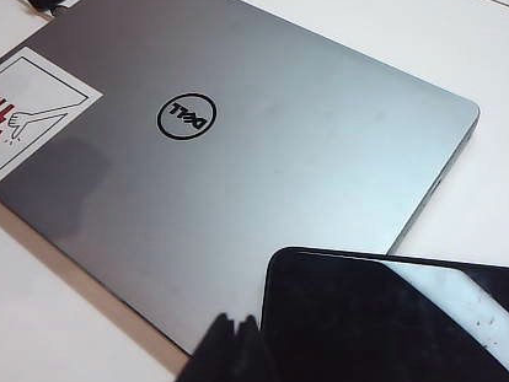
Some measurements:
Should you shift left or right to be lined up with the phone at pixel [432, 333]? I'd say right.
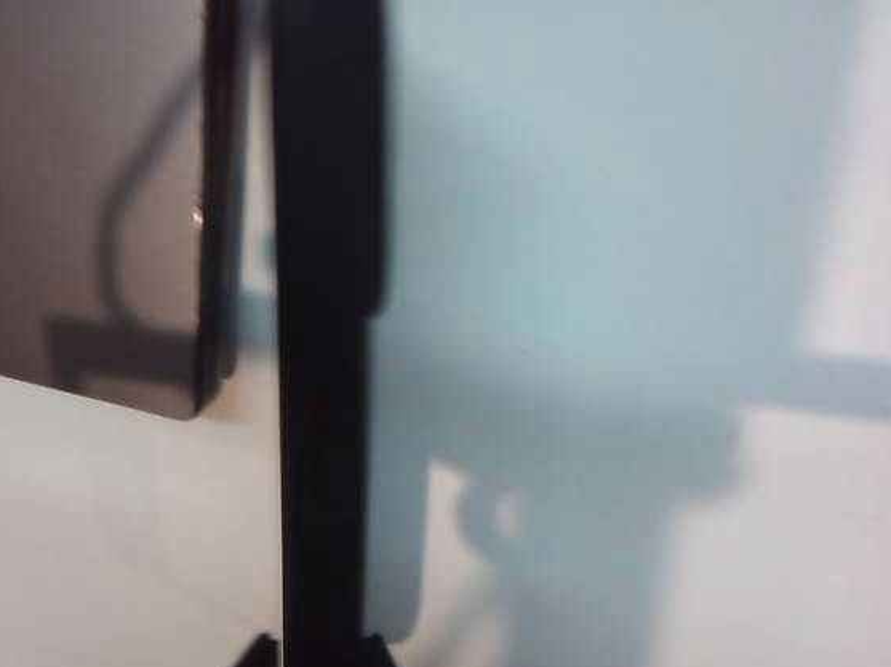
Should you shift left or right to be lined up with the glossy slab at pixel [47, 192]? I'd say left.
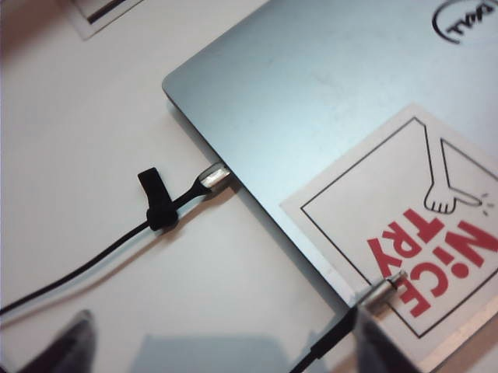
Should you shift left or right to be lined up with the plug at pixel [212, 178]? I'd say left.
